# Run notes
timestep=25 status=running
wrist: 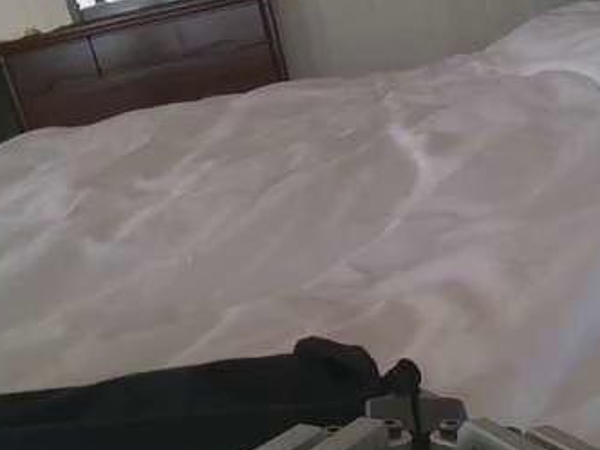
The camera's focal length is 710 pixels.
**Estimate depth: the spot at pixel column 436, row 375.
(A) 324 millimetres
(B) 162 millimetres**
A

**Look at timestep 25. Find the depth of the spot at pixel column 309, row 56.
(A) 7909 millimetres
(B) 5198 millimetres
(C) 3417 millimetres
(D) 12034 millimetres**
C

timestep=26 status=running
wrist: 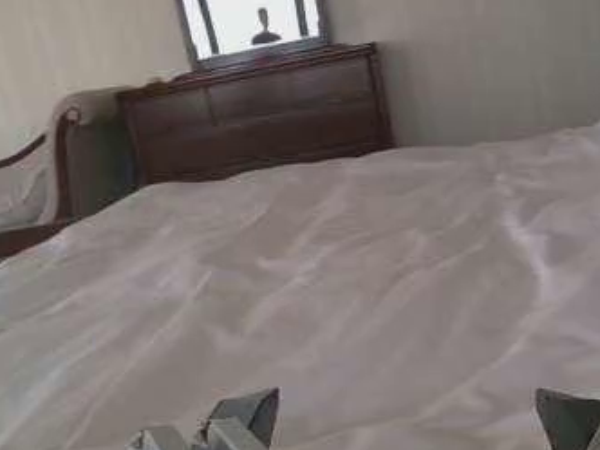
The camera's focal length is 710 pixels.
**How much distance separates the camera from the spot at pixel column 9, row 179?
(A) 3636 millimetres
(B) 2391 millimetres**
A

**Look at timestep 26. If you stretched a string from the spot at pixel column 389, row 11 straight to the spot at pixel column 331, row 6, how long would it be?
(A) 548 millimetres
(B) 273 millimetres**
B

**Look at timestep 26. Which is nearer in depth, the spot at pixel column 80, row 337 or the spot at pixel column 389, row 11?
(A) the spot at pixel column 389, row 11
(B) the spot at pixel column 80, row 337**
B

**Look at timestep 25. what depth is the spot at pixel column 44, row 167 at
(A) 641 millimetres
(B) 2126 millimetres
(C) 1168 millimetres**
C

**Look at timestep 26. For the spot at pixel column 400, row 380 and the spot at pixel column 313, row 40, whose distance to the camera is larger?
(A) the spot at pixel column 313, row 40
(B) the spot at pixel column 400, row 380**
A

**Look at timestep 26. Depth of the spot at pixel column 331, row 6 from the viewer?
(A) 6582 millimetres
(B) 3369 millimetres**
B

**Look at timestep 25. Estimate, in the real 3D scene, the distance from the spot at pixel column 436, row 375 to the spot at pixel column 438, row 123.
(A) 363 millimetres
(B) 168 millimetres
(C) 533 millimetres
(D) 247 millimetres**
C

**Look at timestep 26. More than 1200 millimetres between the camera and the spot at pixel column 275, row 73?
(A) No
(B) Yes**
B

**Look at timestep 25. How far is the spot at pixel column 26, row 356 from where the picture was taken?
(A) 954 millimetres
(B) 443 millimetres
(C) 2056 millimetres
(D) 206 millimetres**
B

